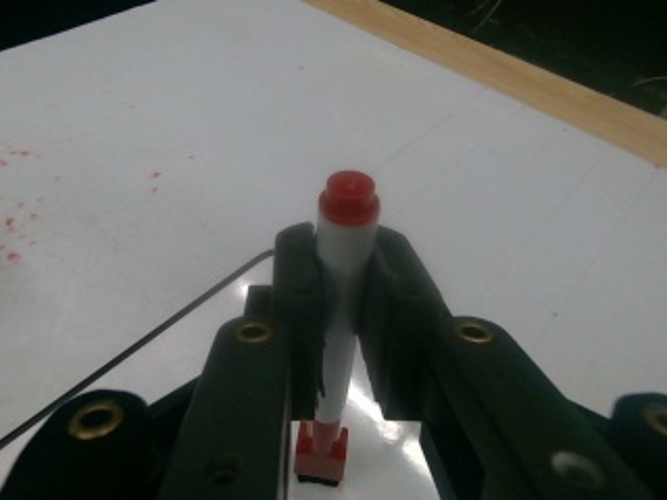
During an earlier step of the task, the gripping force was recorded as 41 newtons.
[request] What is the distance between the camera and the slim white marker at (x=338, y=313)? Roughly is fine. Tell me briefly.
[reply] The slim white marker at (x=338, y=313) has a depth from the camera of 10 cm.
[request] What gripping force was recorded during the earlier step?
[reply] The recorded gripping force was 41 newtons.
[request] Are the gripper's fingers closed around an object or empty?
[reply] Closed around an object
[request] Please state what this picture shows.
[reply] A dark two-fingered gripper is holding a white and red marker above a white surface.
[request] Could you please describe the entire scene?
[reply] A dark gripper with brass-coloured rings at its joints holds a white marker with red ends over a glossy white surface. Red marks are scattered on the left side of the surface, and a thin dark line runs diagonally across the lower left. A light wooden edge borders the surface at the upper right, with a dark area beyond it.
